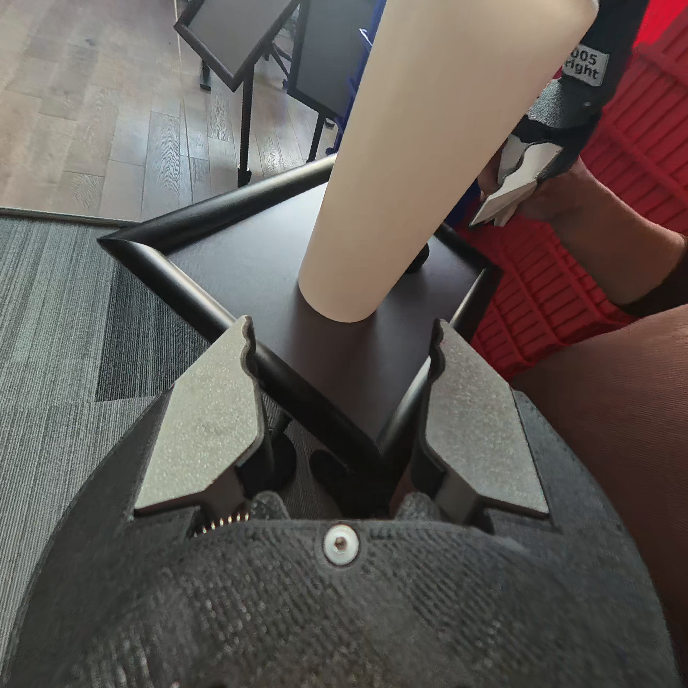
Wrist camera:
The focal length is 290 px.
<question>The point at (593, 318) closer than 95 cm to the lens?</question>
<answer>yes</answer>
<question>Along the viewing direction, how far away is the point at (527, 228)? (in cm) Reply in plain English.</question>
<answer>In this image, the depth of the point at (527, 228) is roughly 70.0 cm.</answer>
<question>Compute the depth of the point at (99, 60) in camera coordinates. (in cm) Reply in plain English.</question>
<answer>The distance between the lens and the point at (99, 60) is 196.2 cm.</answer>
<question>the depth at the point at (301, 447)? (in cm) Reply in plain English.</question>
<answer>The point at (301, 447) appears at a camera distance of 115.7 cm.</answer>
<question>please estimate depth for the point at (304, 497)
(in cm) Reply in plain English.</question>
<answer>The camera is separated from the point at (304, 497) by 106.9 cm.</answer>
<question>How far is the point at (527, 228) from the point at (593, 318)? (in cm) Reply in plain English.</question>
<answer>The point at (527, 228) and the point at (593, 318) are 26.5 cm apart.</answer>
